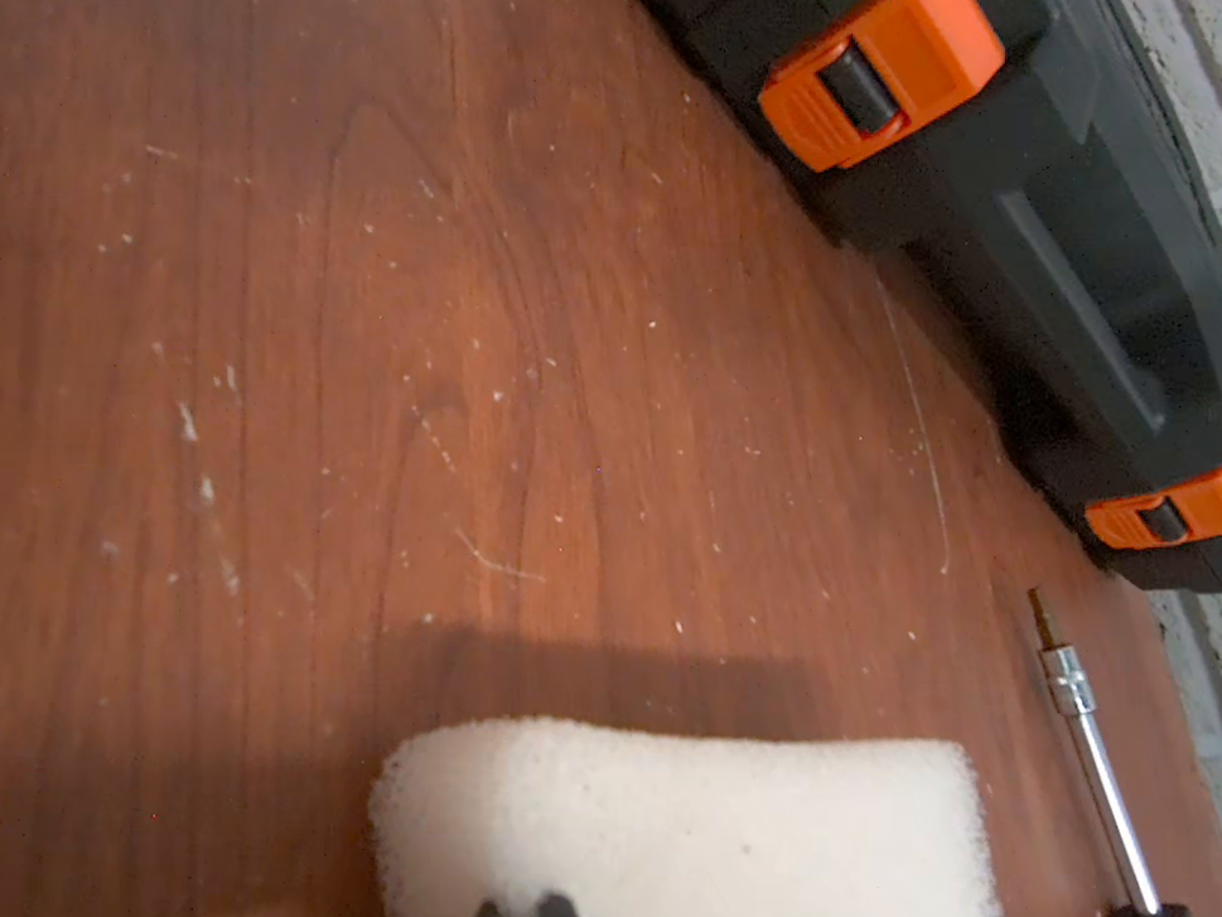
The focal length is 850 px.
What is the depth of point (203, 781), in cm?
9.5
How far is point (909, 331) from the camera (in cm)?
30.2
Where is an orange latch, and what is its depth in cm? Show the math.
Pixel: (906, 59)
Opposite edges: (845, 20), (930, 122)
Size in pixels = √((930 - 845)² + (122 - 20)²) = 133 px
Physical size ≈ 3.5 cm
Distance from the camera = focal length · physical size / size in pixels = 850 · 3.5 / 133 = 22.4 cm
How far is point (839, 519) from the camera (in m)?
0.222
